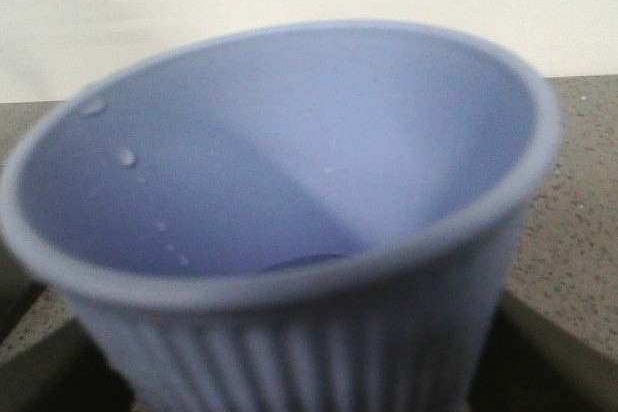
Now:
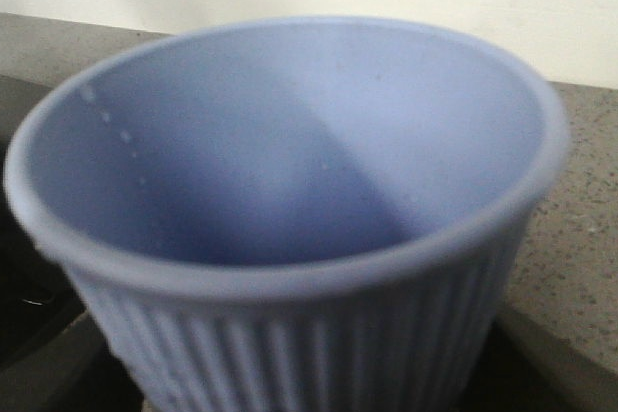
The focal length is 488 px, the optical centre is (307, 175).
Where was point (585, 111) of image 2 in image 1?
hidden
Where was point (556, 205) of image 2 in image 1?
hidden
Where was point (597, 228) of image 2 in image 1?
hidden
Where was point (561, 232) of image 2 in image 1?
hidden
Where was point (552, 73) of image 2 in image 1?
hidden
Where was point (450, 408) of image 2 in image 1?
on the gripper
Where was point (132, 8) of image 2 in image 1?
out of view
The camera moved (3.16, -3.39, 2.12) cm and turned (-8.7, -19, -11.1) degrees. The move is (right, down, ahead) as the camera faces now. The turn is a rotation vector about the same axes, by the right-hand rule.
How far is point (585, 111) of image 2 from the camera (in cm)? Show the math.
In image 1: hidden, so can't triangulate
Depth ≈ 24.4 cm
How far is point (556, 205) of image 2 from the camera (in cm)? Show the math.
In image 1: hidden, so can't triangulate
Depth ≈ 20.3 cm
